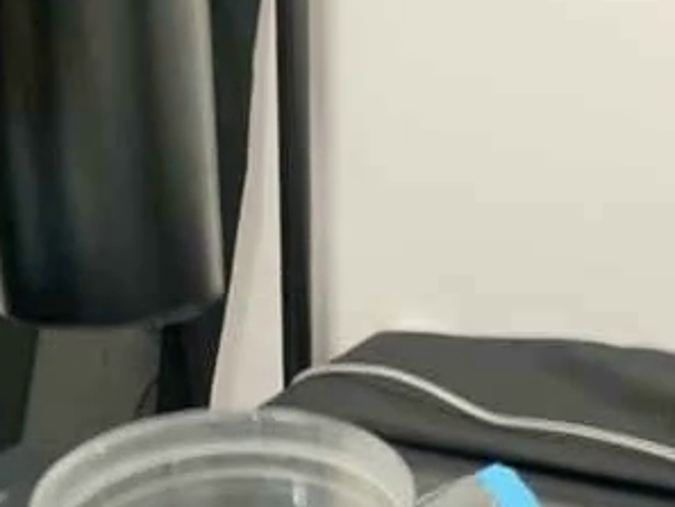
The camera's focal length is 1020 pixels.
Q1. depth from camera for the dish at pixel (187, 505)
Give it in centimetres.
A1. Roughly 24.5 centimetres.

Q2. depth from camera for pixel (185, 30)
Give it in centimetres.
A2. Roughly 18.9 centimetres.

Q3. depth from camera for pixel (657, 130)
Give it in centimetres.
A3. Roughly 77.4 centimetres.

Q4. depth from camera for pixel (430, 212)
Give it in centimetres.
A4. Roughly 88.2 centimetres.

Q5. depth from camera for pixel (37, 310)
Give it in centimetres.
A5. Roughly 19.2 centimetres.

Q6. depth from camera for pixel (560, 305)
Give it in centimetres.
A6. Roughly 84.4 centimetres.

